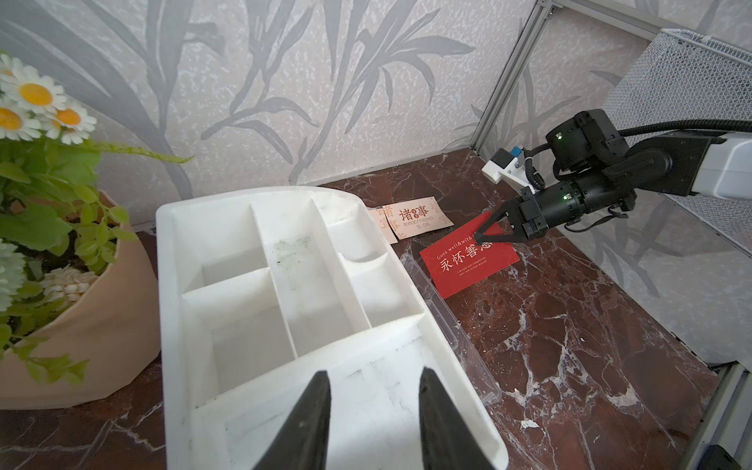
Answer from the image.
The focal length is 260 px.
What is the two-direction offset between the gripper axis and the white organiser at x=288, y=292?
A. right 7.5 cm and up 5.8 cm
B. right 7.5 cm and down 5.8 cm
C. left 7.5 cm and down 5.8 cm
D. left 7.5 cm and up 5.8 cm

C. left 7.5 cm and down 5.8 cm

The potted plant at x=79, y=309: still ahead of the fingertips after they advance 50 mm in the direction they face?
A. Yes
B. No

A. Yes

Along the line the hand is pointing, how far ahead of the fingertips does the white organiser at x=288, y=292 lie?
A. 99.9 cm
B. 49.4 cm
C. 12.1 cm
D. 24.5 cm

C. 12.1 cm

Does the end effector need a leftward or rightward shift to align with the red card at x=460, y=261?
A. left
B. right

B. right

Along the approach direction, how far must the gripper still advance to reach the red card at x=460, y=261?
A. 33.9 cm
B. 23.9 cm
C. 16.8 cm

A. 33.9 cm

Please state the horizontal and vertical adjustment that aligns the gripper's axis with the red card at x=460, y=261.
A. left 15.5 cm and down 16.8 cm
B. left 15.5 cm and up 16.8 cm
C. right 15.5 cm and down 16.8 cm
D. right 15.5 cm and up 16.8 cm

C. right 15.5 cm and down 16.8 cm

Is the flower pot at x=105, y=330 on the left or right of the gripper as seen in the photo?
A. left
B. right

A. left

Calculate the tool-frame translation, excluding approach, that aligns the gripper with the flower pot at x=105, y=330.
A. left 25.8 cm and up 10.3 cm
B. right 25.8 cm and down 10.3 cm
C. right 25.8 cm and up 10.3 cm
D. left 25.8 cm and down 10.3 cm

D. left 25.8 cm and down 10.3 cm

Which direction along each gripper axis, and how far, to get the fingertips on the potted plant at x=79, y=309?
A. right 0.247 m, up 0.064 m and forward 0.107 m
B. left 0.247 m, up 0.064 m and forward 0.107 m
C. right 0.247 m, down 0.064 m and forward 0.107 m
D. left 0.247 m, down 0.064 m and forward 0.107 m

D. left 0.247 m, down 0.064 m and forward 0.107 m

